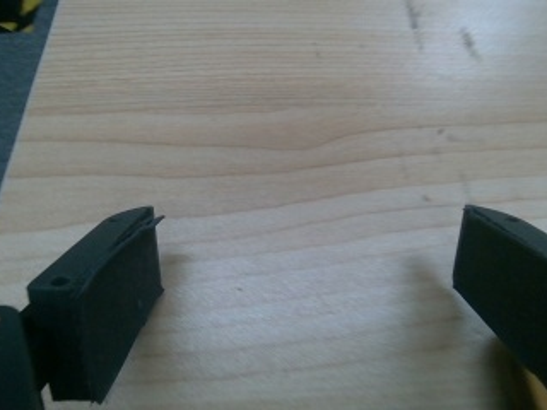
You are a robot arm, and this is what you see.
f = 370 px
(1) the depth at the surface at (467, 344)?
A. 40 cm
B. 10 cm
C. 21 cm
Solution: B
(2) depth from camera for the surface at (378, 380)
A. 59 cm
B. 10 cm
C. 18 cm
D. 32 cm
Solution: B
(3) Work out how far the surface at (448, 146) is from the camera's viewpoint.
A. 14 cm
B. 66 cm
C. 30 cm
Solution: A
